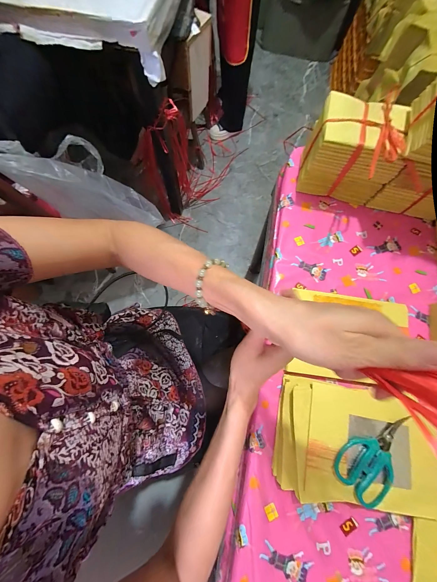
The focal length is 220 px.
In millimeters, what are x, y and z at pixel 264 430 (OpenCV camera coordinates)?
(82, 248, 399)

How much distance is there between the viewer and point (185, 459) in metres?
0.51

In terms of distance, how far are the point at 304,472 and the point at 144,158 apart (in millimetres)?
1271

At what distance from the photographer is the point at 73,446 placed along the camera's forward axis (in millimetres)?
216

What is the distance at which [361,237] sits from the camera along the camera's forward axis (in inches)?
19.88

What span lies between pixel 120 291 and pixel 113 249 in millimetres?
1020

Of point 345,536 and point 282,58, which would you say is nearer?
point 345,536

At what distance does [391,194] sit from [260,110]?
1.46m

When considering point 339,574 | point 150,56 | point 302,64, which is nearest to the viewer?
point 339,574

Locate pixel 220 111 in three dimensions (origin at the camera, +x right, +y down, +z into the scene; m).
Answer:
(0.011, -1.162, 1.451)

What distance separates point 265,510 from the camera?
0.36 meters

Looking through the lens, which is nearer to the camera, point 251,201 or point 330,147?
point 330,147

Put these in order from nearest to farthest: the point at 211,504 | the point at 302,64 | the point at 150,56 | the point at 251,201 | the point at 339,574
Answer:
the point at 211,504, the point at 339,574, the point at 150,56, the point at 251,201, the point at 302,64

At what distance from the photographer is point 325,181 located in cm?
48.1

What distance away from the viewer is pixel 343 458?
1.179 ft

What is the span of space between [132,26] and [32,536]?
0.92 metres

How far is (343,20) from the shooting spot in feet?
4.57

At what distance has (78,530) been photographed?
0.637 ft

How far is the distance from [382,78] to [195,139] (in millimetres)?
972

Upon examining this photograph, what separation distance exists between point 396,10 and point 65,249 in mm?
1772

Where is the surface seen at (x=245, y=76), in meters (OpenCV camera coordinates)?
(0.147, -1.185, 1.232)

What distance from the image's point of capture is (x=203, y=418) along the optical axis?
540 mm
